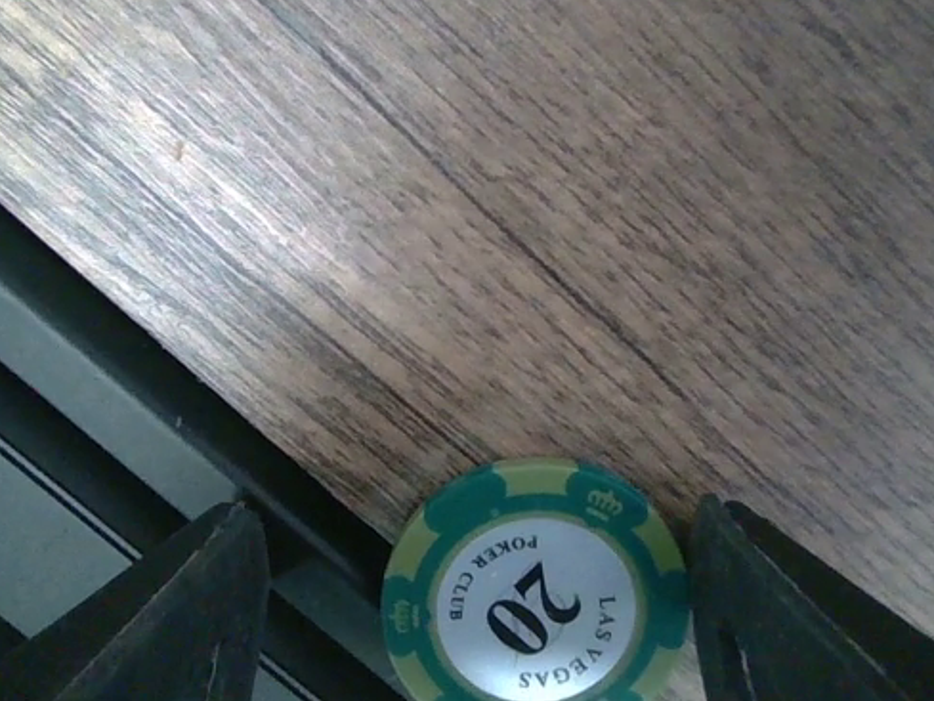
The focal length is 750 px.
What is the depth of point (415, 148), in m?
0.09
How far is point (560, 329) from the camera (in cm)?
9.2
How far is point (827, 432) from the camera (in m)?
0.09
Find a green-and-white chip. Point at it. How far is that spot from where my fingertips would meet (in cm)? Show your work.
Where the fingertips would meet: pixel (476, 549), depth ≈ 9.5 cm
Green-and-white chip: pixel (537, 585), depth ≈ 9.3 cm
Forward = object depth - fingertip depth = 9.3 - 9.5 = -0.2 cm
Right of the fingertips ≈ 0.8 cm
Down from the fingertips ≈ 0.4 cm
Total distance = √(forward² + right² + down²) = √((-0.2)² + 0.8² + 0.4²) = 0.9 cm
